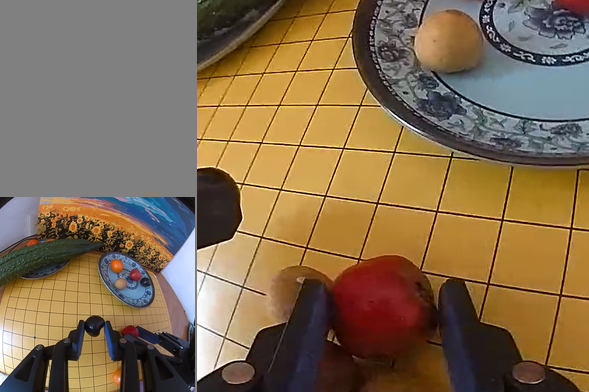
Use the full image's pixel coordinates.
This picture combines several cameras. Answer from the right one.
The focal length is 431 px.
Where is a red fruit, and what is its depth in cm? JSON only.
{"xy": [382, 307], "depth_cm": 11.0}
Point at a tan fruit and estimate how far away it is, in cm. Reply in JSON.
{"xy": [448, 41], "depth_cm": 15.6}
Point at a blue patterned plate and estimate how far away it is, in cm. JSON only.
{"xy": [526, 147], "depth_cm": 13.6}
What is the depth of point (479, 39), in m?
0.157
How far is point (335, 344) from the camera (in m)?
0.120
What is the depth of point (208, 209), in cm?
12.5
